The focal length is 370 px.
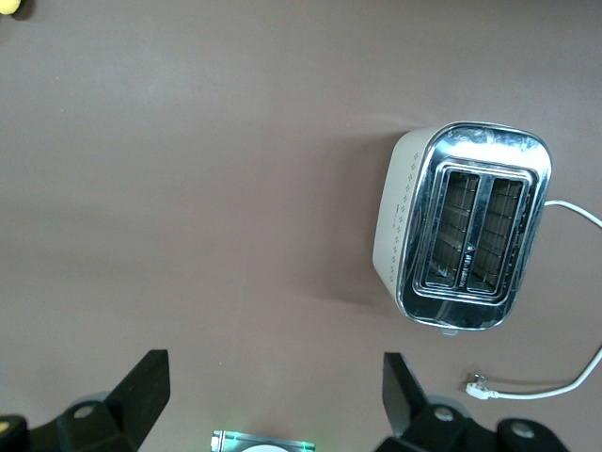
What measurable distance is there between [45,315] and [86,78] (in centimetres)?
41.3

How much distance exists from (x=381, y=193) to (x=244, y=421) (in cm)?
49.3

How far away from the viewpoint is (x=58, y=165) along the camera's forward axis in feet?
1.92

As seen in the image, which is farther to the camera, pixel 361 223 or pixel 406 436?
pixel 361 223

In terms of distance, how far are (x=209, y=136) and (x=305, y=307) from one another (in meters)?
0.33

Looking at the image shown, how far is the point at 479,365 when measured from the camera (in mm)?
662

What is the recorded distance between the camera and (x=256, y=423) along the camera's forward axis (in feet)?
2.25

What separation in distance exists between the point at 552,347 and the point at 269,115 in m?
0.65

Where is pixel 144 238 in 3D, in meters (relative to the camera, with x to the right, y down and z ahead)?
(-0.268, 0.019, 0.611)

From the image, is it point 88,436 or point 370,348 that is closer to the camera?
point 88,436

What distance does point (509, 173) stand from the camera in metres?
0.41

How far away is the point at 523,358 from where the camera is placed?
65.9 cm

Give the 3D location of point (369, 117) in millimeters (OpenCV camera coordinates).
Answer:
(103, -174, 572)

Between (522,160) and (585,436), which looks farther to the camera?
(585,436)

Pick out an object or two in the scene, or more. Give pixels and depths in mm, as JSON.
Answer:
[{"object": "toaster", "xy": [473, 226], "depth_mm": 429}]

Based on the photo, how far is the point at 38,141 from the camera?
1.893 feet

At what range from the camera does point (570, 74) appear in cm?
56.0

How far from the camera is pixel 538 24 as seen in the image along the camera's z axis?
21.48 inches
